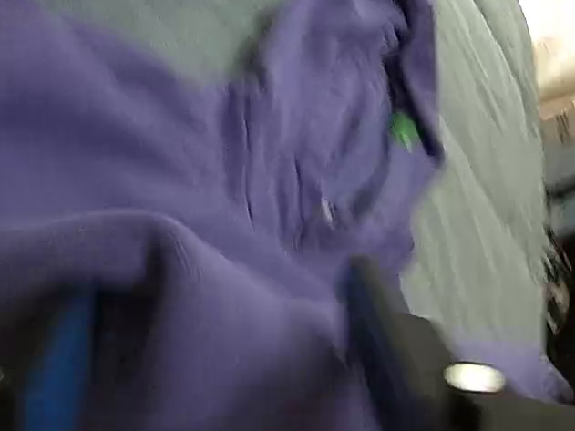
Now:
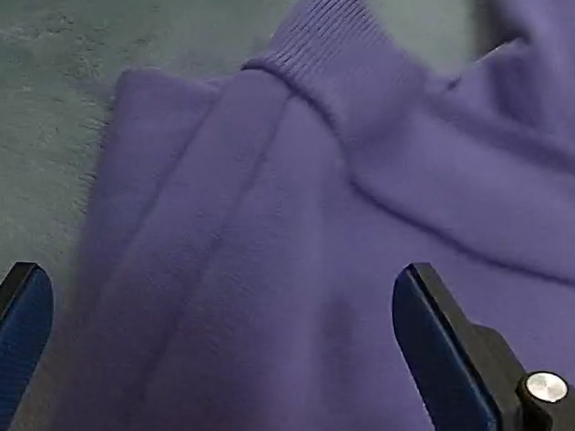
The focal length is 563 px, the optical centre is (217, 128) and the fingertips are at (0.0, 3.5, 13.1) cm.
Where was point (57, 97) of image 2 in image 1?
out of view
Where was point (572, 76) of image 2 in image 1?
[292, 126]
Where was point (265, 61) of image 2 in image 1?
[78, 21]
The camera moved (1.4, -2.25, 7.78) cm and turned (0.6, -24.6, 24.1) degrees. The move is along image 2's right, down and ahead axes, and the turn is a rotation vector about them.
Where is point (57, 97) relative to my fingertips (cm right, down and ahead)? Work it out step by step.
Match in image 1: out of view, so can't triangulate
Estimated depth ≈ 17.4 cm
Right of the camera ≈ -5.1 cm
Down from the camera ≈ -1.0 cm
From the fingertips = (right, down, depth) − fingertips = (-5.1, -1.0, 17.4) − (0.0, 3.5, 13.1) = (-5.1, -4.5, 4.3) cm
If I closed now, would that point be between the fingertips? no
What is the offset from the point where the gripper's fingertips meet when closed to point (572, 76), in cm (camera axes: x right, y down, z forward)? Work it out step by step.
Match in image 1: (292, 126)
Lens distortion: too large to triangulate
Estimated depth ≈ 22.0 cm
Right of the camera ≈ 16.3 cm
Down from the camera ≈ -2.4 cm
From the fingertips = (right, down, depth) − fingertips = (16.3, -2.4, 22.0) − (0.0, 3.5, 13.1) = (16.3, -5.9, 8.9) cm
If I closed now, would that point be between the fingertips? no
